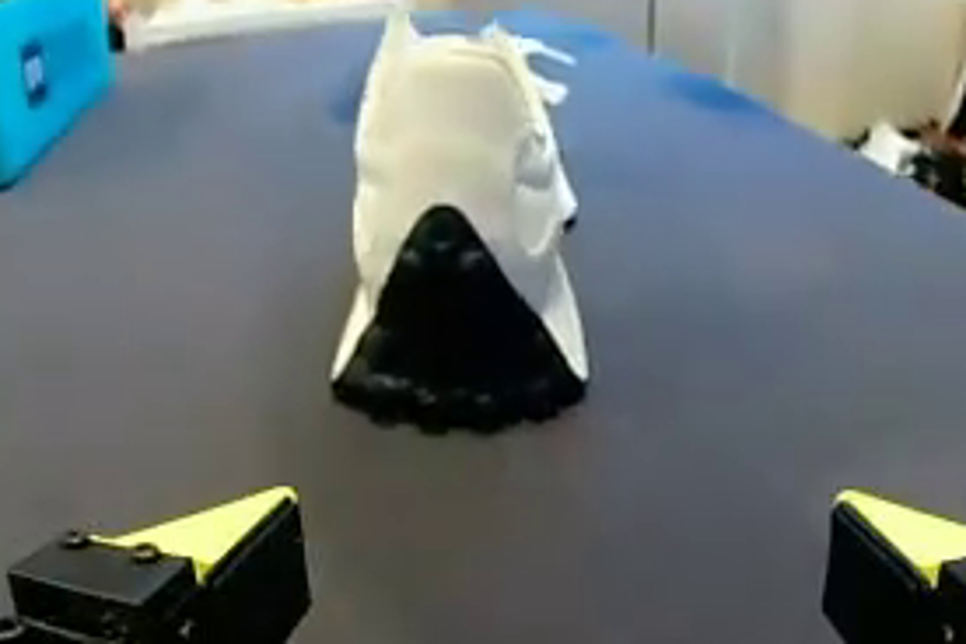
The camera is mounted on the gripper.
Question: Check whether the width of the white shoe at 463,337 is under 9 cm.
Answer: Yes.

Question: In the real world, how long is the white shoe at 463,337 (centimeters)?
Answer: 12.8 cm.

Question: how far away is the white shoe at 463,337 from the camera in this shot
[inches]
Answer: 9.1 in.

